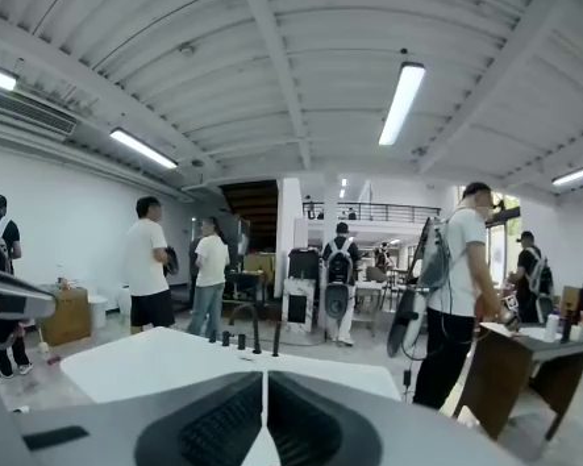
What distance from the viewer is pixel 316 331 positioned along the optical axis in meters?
2.695

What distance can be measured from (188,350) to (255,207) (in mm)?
3600

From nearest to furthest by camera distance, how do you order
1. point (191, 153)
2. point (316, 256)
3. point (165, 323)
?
point (165, 323) < point (191, 153) < point (316, 256)

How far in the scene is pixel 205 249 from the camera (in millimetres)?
2054

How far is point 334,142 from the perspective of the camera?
2814mm

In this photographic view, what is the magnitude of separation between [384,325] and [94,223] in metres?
5.063

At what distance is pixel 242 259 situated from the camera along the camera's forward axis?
3364 mm

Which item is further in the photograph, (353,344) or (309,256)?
(309,256)

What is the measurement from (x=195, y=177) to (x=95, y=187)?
177.2 centimetres

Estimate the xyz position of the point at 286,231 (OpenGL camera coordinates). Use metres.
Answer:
(-0.098, 0.040, -3.806)

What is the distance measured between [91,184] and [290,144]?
3161 mm

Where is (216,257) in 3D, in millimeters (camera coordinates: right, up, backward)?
(-834, -257, -2101)

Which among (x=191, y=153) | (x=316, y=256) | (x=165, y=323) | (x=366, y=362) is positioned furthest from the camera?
(x=316, y=256)

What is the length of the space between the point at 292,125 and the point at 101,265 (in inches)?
139.77

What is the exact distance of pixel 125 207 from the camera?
9.554 ft

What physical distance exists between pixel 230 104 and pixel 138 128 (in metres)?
1.271

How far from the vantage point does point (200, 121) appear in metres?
2.249

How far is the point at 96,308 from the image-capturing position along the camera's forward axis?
1779 millimetres

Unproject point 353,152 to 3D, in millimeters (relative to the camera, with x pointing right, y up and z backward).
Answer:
(954, 1258, -3027)

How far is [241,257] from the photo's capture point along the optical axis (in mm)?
3564

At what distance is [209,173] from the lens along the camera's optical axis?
3.459 metres

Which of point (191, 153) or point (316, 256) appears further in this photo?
point (316, 256)
